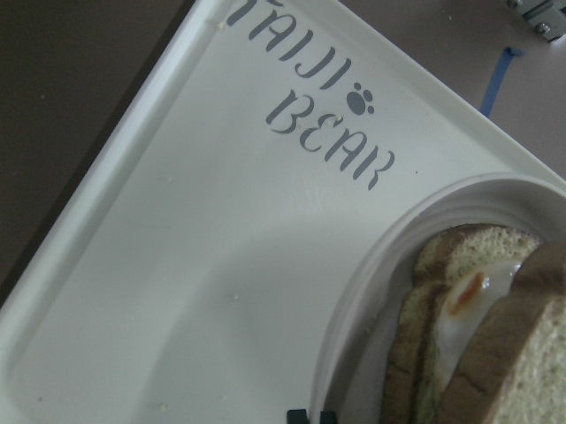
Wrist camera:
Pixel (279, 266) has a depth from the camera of 8.7 inches.
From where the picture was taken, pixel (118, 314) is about 7.5 inches away.
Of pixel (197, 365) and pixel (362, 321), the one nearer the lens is pixel (362, 321).
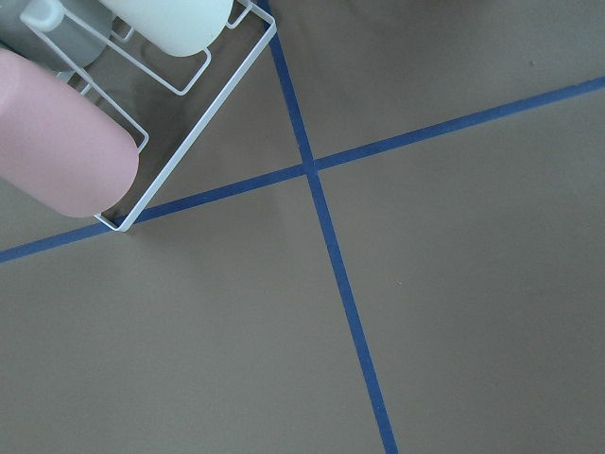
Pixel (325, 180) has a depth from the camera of 14.8 inches.
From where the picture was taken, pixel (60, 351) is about 14.8 inches away.
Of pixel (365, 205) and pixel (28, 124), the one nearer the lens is pixel (28, 124).
